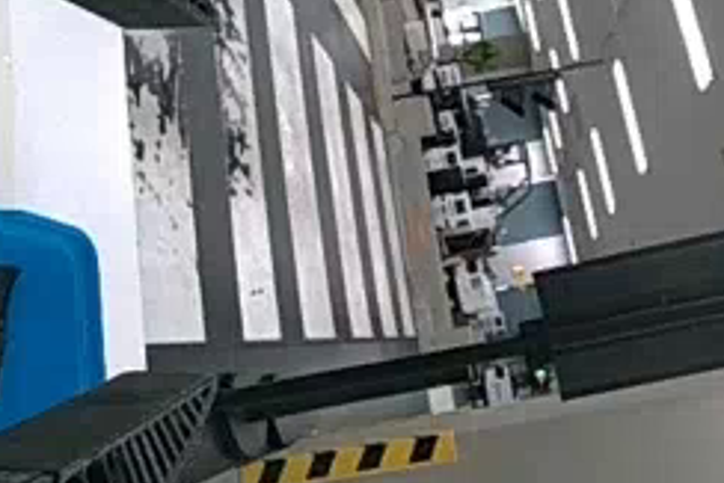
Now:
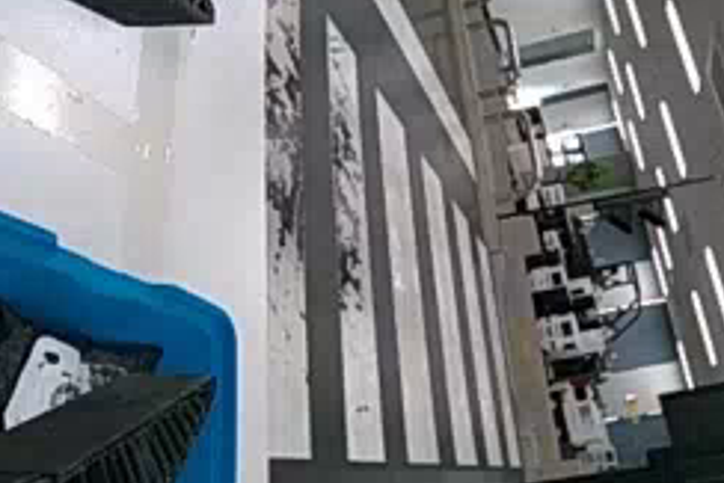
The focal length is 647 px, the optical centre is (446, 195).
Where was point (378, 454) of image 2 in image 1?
[274, 333]
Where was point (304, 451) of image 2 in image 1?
[198, 335]
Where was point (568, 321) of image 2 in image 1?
[461, 199]
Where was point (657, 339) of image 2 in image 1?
[545, 214]
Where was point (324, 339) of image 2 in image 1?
[214, 226]
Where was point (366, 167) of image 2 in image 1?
[252, 47]
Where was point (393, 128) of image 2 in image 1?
[280, 5]
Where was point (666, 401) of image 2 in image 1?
[539, 278]
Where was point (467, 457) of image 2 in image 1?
[363, 331]
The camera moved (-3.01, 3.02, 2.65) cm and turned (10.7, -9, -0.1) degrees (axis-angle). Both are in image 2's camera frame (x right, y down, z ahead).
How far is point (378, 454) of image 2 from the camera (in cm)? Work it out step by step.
Match in image 1: (274, 333)
Lens distortion: small
Corrected for the turn = (274, 333) rotated by (-10.7, 9, 0.1) degrees = (372, 460)
Parallax in x = 372 - 378 = -6 px, too small to triangulate
Depth by eye ≈ 285.9 cm
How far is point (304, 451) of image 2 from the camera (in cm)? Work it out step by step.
Match in image 1: (198, 335)
Lens distortion: small
Corrected for the turn = (198, 335) rotated by (-10.7, 9, 0.1) degrees = (298, 458)
Parallax in y = 458 - 451 = 7 px, too small to triangulate
Depth by eye ≈ 221.7 cm
